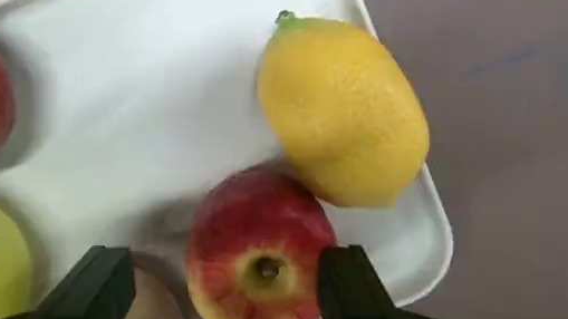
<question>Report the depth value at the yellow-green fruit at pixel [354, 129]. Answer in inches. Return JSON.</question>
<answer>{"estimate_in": 6.2}</answer>
